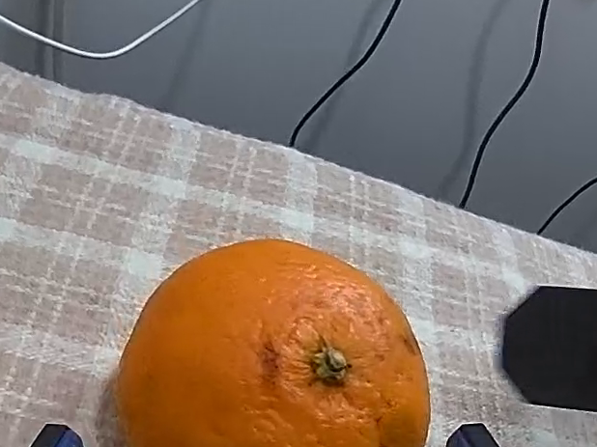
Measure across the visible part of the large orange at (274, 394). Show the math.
Real size ≈ 6.7 cm
Edges: (125, 432), (421, 358)
Size in the image = sqrt((421 - 125)^2 + (432 - 358)^2) = 305 px
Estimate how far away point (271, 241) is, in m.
0.141
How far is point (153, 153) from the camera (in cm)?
21.9
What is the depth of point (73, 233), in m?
0.184
